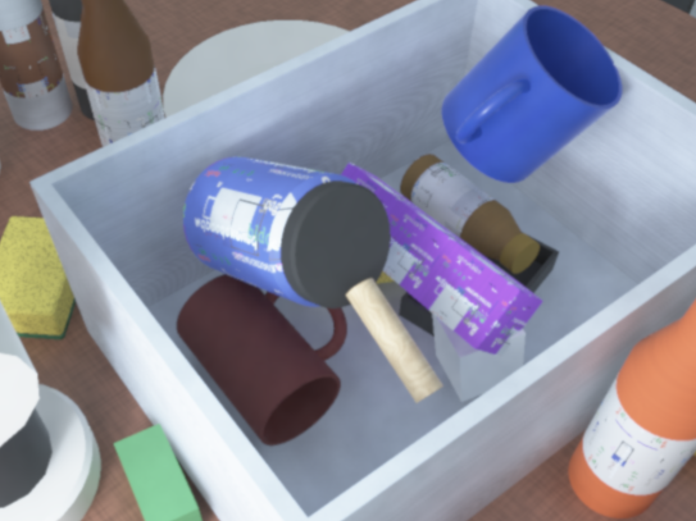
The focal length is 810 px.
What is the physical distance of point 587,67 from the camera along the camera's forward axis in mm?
623

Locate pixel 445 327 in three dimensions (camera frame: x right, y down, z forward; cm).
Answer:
(6.7, 4.6, 56.4)

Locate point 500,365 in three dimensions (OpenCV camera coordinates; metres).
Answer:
(0.106, 0.073, 0.573)

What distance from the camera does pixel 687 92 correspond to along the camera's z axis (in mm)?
859

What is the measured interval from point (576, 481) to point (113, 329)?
0.334 meters

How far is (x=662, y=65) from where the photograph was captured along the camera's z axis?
886mm

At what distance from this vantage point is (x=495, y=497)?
1.860 ft

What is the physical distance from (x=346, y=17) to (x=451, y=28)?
0.270 meters

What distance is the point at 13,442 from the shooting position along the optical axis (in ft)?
1.582

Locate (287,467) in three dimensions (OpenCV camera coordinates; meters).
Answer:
(-0.043, 0.149, 0.576)

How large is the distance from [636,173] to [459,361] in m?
0.214

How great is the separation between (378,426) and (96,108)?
0.354m

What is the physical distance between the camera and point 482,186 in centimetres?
76.2

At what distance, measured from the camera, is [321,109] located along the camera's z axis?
2.120 ft

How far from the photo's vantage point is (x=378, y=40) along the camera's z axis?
2.096 feet

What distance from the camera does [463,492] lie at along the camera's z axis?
0.498 m
